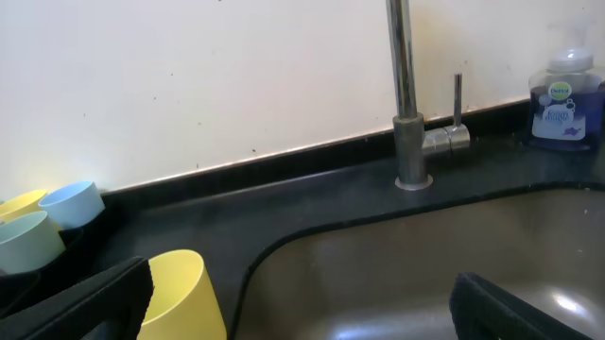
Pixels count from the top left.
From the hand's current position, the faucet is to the right.
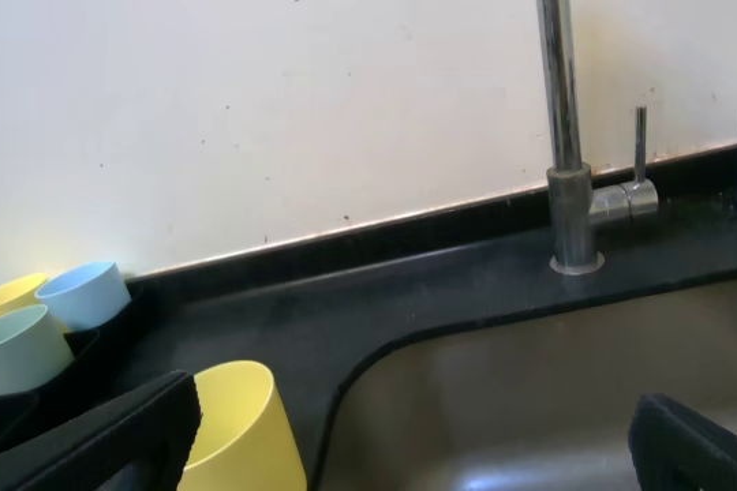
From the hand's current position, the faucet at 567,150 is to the right.
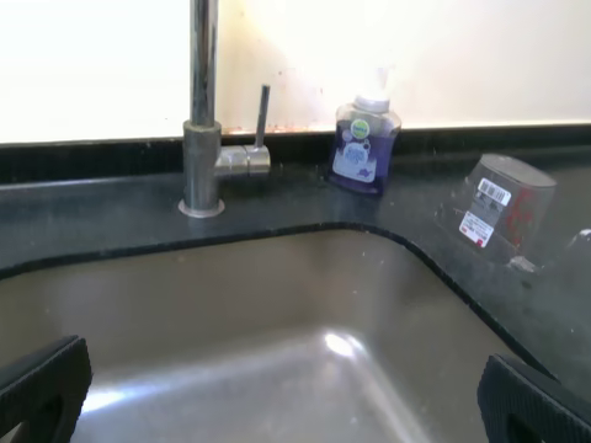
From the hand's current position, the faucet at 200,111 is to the left.
